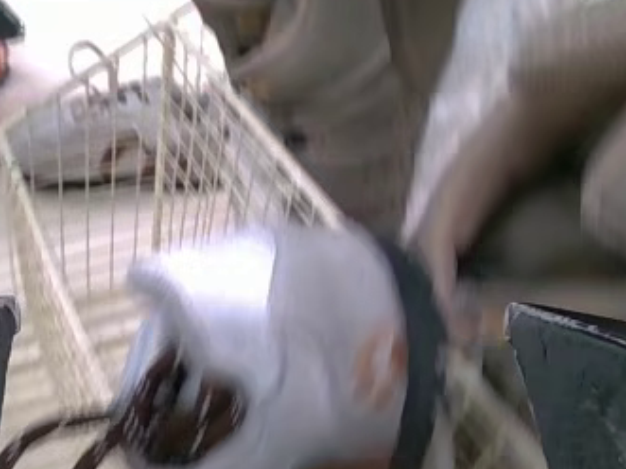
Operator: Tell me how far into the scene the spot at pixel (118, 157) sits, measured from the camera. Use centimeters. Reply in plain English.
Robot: 44.3 centimetres.
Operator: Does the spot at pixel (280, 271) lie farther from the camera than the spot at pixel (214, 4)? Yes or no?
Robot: no
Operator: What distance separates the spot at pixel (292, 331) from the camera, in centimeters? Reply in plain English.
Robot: It's about 16.0 centimetres away.
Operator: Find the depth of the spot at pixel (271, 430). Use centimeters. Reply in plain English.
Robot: 15.8 centimetres.
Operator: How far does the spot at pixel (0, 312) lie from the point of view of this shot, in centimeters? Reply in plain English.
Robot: It's about 9.1 centimetres away.
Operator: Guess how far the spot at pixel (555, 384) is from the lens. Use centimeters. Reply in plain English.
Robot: Depth: 9.6 centimetres.
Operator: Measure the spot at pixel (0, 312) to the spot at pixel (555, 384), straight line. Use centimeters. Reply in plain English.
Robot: Roughly 7.1 centimetres.
